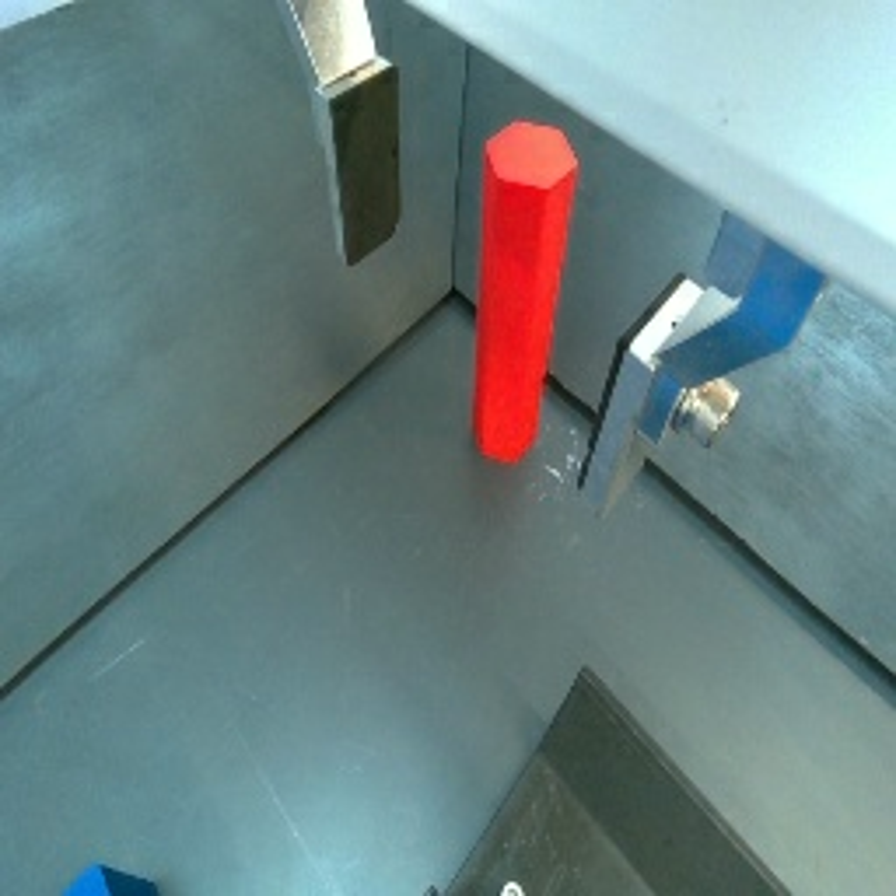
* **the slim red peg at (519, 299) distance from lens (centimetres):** 26.9
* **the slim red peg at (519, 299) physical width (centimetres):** 3.9
